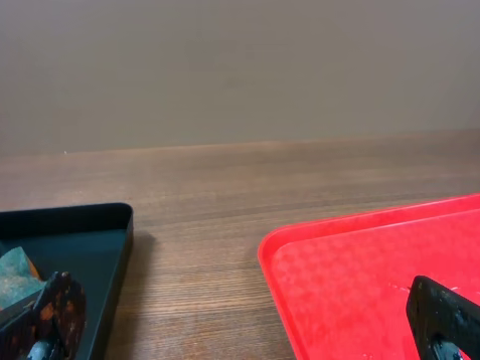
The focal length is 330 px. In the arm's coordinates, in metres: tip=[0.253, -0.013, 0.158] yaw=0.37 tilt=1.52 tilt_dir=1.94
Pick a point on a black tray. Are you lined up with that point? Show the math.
Black tray: pixel (74, 239)
Going straight down, the gripper lands: below the image
Error right in the image ≈ -0.200 m
Error up in the image ≈ 0.229 m
Image right, in the arm's axes = (cos(yaw), sin(yaw)) = (cos(0.37), sin(0.37)) = (0.932, 0.362)
Image up, in the arm's axes = (-sin(yaw), cos(yaw)) = (-0.362, 0.932)
Move = error right × image right + error up × image up = -0.200 × (0.932, 0.362) + 0.229 × (-0.362, 0.932) = (-0.269, 0.141) m
New position = tip + move = (0.253, -0.013) + (-0.269, 0.141) = (-0.016, 0.128) m
Distance to move = √((-0.269)² + 0.141²) = 0.304 m
Lined up (within 0.02 m)? 0.304 ≥ 0.02, so no
